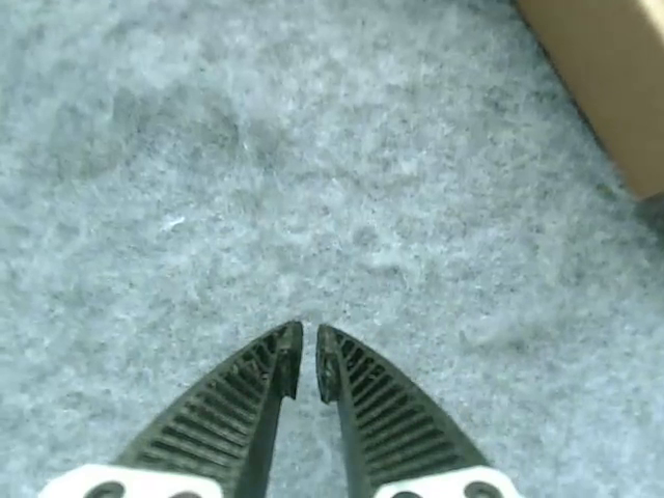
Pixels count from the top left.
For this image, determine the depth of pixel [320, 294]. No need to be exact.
139 mm
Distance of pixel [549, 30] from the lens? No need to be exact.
139 mm
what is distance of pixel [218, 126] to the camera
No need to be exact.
149 mm
